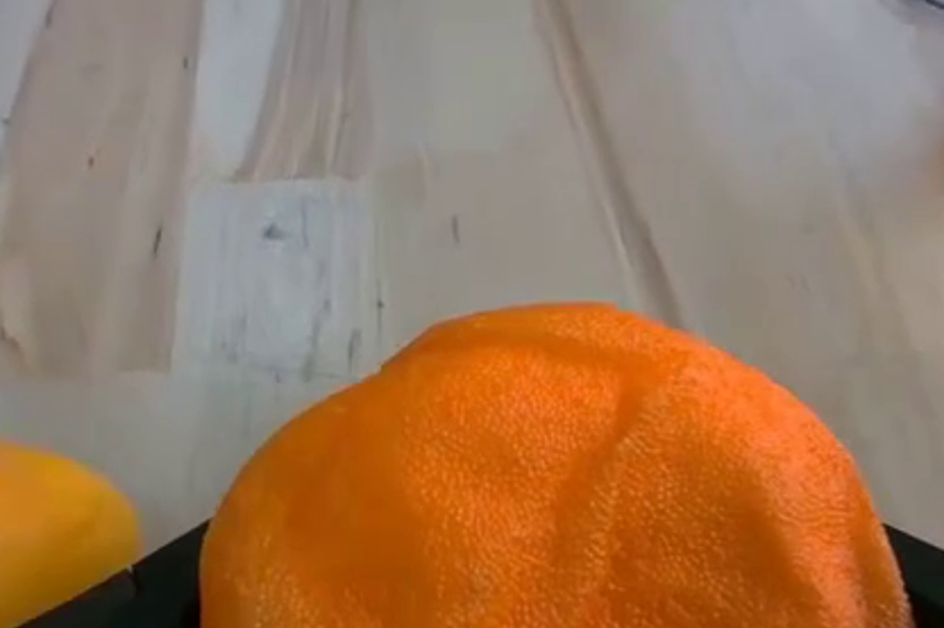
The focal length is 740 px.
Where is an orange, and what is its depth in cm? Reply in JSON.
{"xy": [554, 597], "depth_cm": 6.2}
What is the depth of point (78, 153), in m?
0.17
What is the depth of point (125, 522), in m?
0.11
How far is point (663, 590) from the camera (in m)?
0.06
